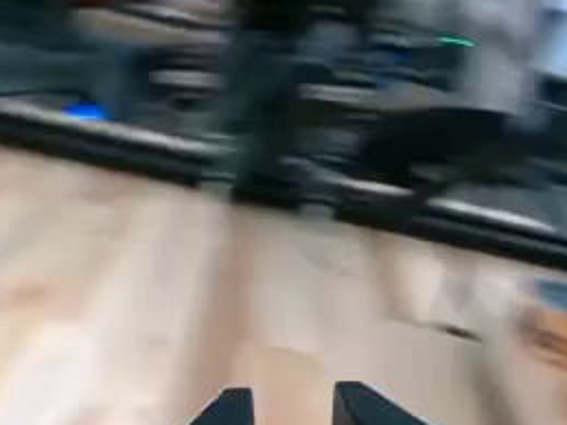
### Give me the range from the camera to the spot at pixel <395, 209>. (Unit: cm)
around 78.0 cm

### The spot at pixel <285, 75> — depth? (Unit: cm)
around 55.1 cm

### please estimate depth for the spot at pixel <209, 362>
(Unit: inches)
around 17.1 in

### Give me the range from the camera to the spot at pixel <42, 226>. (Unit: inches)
around 22.5 in

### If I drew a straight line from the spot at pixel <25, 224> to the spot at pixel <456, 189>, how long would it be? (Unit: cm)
around 46.3 cm

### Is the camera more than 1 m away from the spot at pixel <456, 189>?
no

